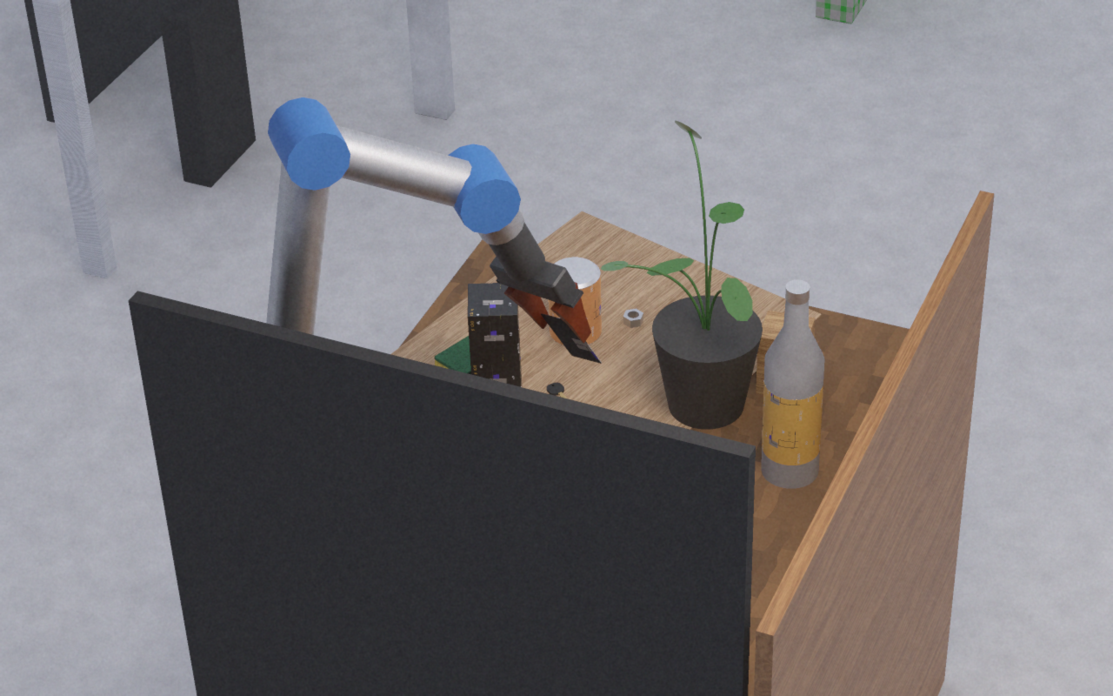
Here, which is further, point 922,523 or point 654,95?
point 654,95

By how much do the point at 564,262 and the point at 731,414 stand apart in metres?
0.334

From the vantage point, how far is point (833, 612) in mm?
2838

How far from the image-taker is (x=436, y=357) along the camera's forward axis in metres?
3.319

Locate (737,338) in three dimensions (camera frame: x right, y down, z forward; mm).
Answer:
(240, -12, 3160)

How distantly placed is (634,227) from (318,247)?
210.7 cm

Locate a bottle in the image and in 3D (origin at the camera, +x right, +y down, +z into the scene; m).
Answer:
(793,397), at (0.301, 0.062, 3.030)

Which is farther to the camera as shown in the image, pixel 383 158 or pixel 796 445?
pixel 796 445

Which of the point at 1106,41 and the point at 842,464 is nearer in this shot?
the point at 842,464

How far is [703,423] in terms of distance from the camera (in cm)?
321.2

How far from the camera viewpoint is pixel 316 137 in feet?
8.586

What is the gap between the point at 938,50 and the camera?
5.285 m

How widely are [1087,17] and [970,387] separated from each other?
87.86 inches

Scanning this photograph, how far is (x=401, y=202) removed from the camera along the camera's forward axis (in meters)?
4.878

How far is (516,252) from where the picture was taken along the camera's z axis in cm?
281.3

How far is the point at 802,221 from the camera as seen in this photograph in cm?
478.5

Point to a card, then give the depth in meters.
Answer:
[570, 339], 2.978 meters

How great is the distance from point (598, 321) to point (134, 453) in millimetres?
1247

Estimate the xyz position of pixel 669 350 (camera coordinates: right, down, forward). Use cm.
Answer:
(15.0, 0.3, 314.5)
